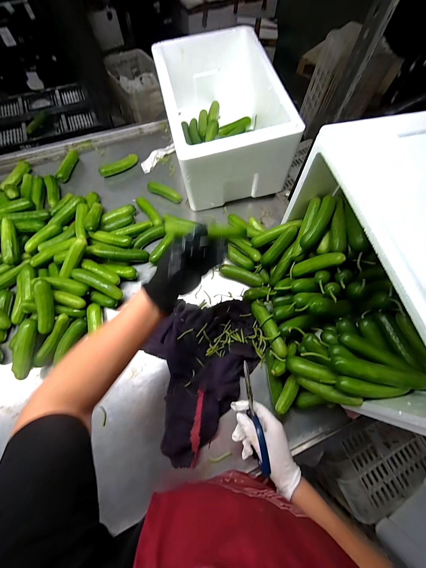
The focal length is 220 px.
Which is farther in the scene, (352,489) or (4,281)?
(352,489)

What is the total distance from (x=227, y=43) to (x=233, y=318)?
813mm

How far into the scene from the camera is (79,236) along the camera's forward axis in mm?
542

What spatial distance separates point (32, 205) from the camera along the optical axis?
2.039ft

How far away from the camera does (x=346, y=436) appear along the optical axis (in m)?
0.644

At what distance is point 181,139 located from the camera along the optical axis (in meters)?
0.492

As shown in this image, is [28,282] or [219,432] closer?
[219,432]

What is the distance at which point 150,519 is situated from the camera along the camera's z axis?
20.8cm

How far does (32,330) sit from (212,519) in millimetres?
481

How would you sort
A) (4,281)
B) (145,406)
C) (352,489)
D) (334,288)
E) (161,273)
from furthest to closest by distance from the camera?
(352,489) → (4,281) → (145,406) → (334,288) → (161,273)

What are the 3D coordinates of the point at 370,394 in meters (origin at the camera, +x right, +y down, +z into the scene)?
(0.259, 0.183, 0.355)

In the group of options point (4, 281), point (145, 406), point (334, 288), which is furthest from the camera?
point (4, 281)

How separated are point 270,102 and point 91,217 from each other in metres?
0.568

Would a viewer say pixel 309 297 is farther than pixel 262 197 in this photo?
No

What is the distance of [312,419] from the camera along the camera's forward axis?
1.487 feet

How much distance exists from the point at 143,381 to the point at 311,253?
477 millimetres

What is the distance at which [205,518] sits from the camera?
219 mm

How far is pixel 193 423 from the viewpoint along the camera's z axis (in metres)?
0.437

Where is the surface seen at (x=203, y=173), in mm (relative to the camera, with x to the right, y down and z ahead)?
(-24, -270, 525)

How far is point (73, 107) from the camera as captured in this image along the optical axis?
1126mm

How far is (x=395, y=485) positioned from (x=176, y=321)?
0.775 m

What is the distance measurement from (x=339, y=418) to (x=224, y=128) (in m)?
0.870

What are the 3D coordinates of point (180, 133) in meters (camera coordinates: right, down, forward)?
(-0.075, -0.349, 0.498)
